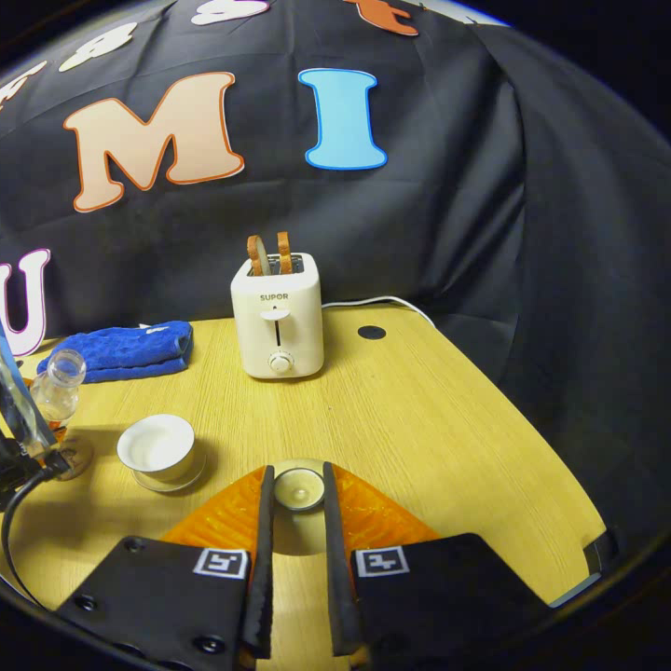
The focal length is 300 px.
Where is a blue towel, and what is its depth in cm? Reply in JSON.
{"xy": [127, 352], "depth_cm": 49.9}
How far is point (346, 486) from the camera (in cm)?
11.9
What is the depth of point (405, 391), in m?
0.40
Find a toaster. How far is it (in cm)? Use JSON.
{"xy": [276, 299], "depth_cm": 38.1}
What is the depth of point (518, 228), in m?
0.53
